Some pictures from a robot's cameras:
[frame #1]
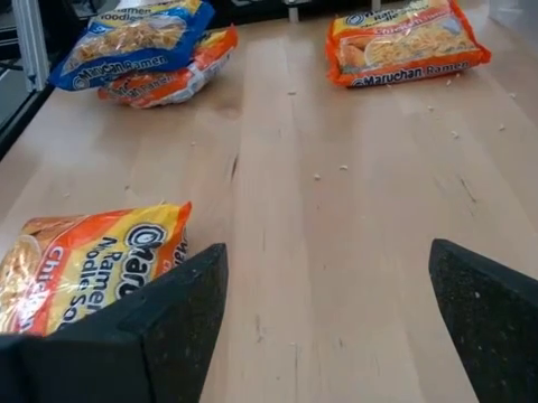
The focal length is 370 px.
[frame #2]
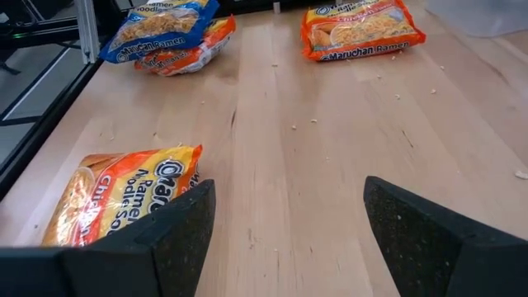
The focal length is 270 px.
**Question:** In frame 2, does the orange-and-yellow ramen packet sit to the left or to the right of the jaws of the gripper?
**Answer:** left

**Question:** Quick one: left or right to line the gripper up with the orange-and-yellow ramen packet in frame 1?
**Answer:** right

